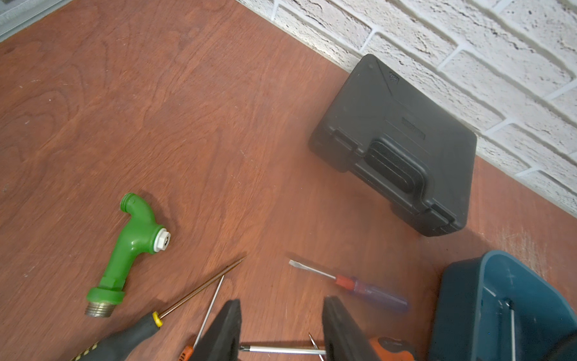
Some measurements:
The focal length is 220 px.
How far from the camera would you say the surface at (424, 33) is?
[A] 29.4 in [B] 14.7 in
B
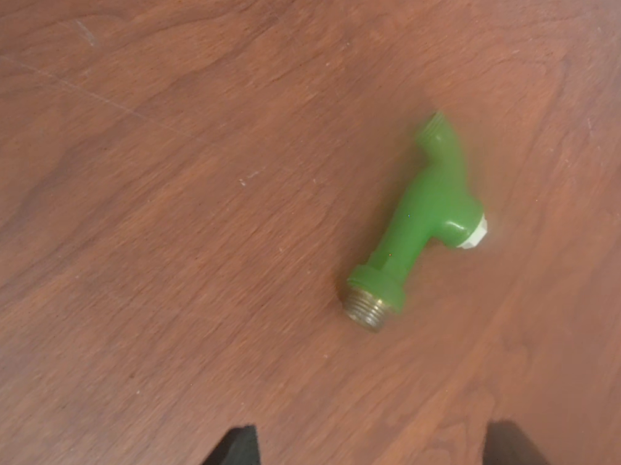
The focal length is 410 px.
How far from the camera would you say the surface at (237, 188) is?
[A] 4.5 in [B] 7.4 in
B
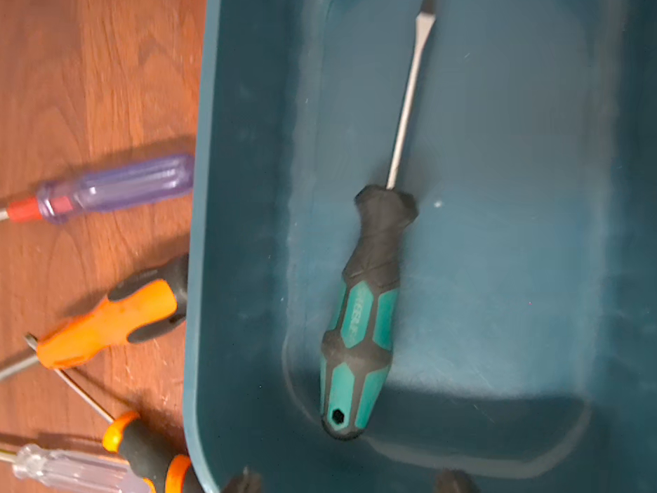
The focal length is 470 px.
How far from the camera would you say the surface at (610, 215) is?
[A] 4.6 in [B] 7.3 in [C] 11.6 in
B
